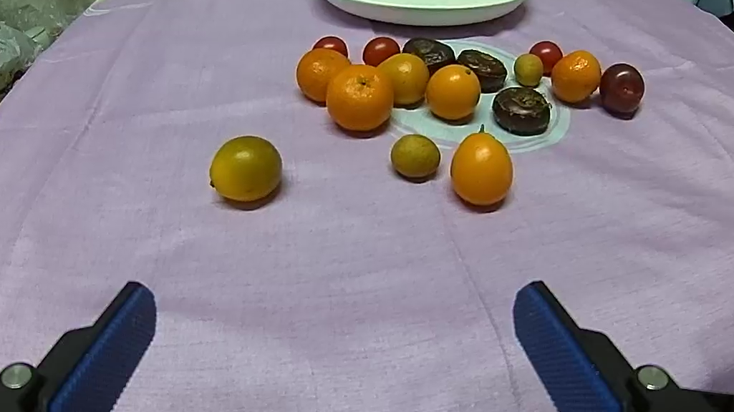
Operator: After a vertical flip of this frame, where would the dark red plum appear: right or left?
1) right
2) left
Robot: 1
Operator: If you crop this photo from the top edge downward, is the dark red plum the last of the two to be cut away, compared with the yellow-green citrus?
1) yes
2) no
Robot: 2
Operator: Is it untrue that the dark red plum is not right of the yellow-green citrus?
1) yes
2) no
Robot: 1
Operator: Would the horizontal pixel coordinate of the centre be smaller than that of the yellow-green citrus?
1) yes
2) no
Robot: 2
